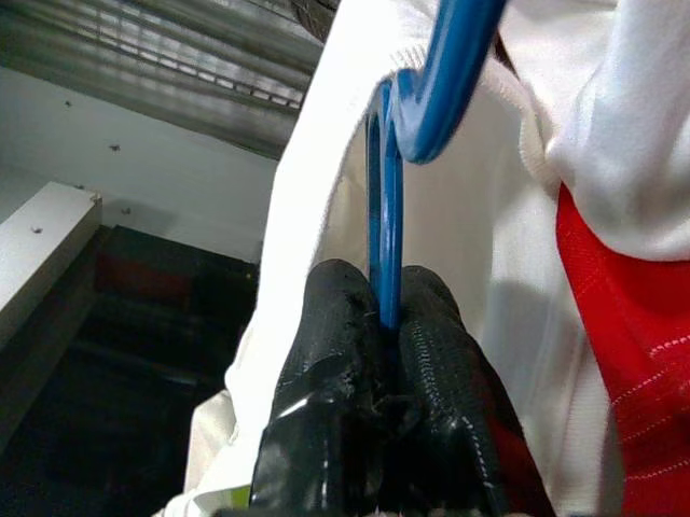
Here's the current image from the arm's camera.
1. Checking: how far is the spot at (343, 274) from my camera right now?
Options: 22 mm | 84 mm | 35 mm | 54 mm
84 mm
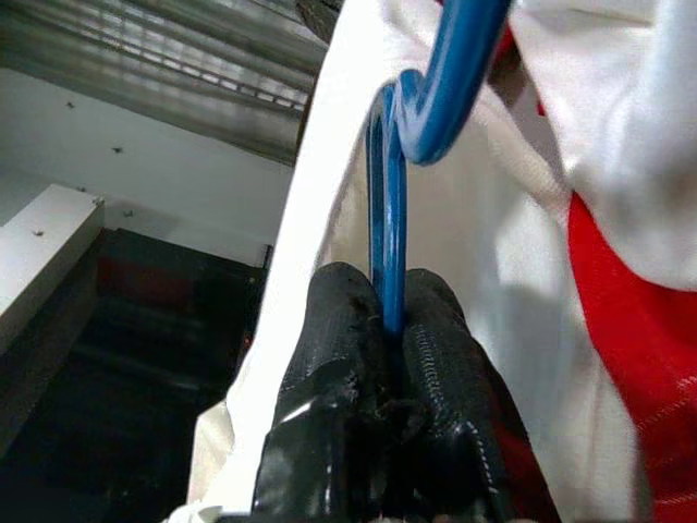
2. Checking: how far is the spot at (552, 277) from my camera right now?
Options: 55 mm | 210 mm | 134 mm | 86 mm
134 mm
